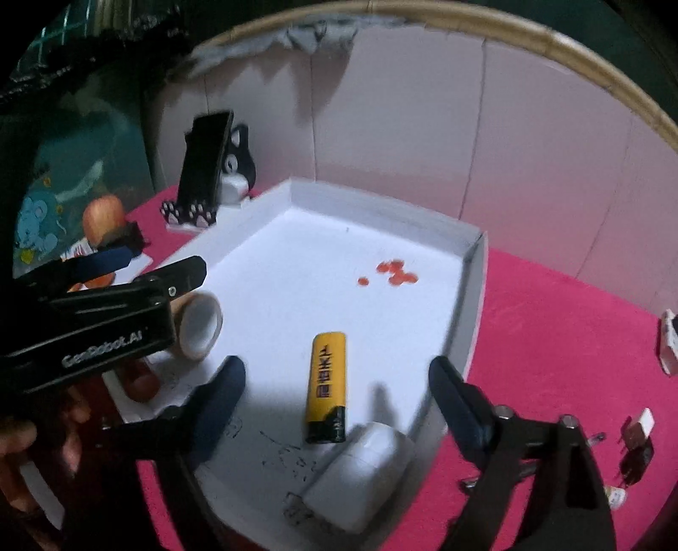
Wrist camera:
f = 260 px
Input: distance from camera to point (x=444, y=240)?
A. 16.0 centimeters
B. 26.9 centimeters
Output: B
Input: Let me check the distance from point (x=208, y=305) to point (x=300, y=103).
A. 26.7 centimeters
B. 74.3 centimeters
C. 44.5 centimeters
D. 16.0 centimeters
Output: A
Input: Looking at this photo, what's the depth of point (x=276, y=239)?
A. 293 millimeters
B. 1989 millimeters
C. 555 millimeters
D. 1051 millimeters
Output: A
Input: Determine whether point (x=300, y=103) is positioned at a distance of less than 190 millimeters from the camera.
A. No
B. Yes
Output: A
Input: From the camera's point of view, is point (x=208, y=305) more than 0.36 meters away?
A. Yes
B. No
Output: B
